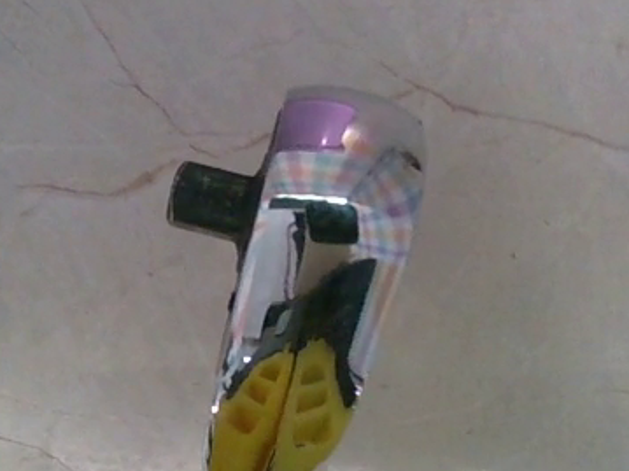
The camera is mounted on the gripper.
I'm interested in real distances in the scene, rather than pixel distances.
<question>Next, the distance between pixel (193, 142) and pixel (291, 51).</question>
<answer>0.021 m</answer>
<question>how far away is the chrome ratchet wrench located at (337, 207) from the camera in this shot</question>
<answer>0.069 m</answer>
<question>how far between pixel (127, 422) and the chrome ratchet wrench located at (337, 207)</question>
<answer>0.073 m</answer>
